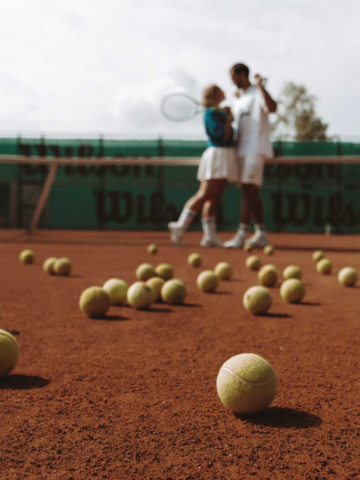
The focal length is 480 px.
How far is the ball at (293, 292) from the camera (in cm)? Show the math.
Edge pixels: (279, 290), (305, 290)
Real span ≈ 6.9 cm
Span in pixels = 305 - 279 = 26 px
Distance = focal length × real span / span in pixels = 480 × 6.9 / 26 = 127.4 cm
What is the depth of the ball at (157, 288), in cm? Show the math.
Edge pixels: (156, 275), (156, 301)
Real span ≈ 7.0 cm
Span in pixels = 301 - 275 = 26 px
Distance = focal length × real span / span in pixels = 480 × 7.0 / 26 = 129.2 cm
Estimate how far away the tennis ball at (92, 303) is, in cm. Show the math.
Edge pixels: (94, 285), (94, 316)
Real span ≈ 6.6 cm
Span in pixels = 316 - 285 = 31 px
Distance = focal length × real span / span in pixels = 480 × 6.6 / 31 = 102.2 cm
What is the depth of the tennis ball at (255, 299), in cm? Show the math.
Edge pixels: (242, 299), (272, 299)
Real span ≈ 7.2 cm
Span in pixels = 272 - 242 = 30 px
Distance = focal length × real span / span in pixels = 480 × 7.2 / 30 = 115.2 cm
